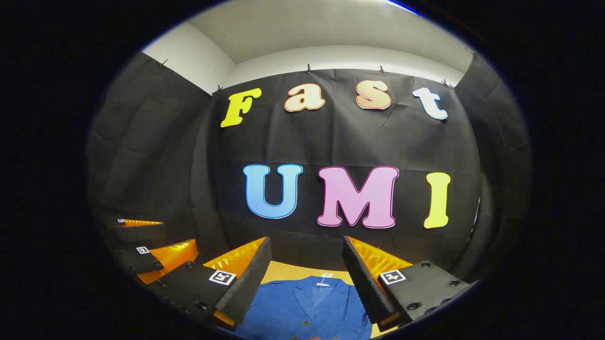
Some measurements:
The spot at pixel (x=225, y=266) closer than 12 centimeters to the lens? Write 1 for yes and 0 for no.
1

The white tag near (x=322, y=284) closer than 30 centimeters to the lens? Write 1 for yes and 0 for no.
0

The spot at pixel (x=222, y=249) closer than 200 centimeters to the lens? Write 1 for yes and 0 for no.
1

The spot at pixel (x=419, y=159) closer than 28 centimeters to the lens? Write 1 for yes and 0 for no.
0

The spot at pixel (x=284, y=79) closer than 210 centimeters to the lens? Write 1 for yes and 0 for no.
1

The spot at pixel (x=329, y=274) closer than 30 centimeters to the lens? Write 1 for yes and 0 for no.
0

